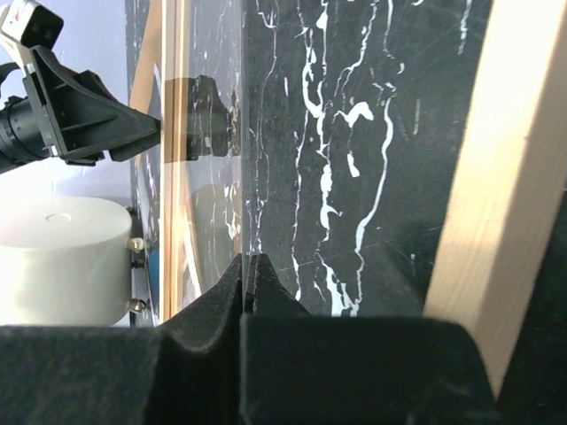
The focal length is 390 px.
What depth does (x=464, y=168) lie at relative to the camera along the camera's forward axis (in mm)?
90

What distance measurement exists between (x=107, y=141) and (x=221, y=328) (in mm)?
329

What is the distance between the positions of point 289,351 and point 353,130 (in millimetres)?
135

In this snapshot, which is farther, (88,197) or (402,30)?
(88,197)

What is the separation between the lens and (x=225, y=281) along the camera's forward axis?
0.110 m

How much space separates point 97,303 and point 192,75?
46.6 cm

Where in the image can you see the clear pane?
[208, 106]

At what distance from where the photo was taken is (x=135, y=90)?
2.047 ft

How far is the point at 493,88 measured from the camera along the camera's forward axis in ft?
0.273

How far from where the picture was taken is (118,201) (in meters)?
0.803

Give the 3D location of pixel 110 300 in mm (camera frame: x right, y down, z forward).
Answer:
(-301, 153, 653)

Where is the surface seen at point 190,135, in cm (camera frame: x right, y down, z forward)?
(-8.9, -7.3, 36.2)

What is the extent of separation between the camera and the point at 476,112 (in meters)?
0.087

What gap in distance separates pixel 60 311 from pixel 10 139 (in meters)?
0.341

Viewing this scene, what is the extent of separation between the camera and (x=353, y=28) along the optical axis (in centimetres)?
15.3

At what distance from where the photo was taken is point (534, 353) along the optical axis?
9.9cm

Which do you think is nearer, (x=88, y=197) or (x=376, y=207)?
(x=376, y=207)

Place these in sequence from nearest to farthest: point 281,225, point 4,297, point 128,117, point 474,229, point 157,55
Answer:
1. point 474,229
2. point 281,225
3. point 128,117
4. point 157,55
5. point 4,297
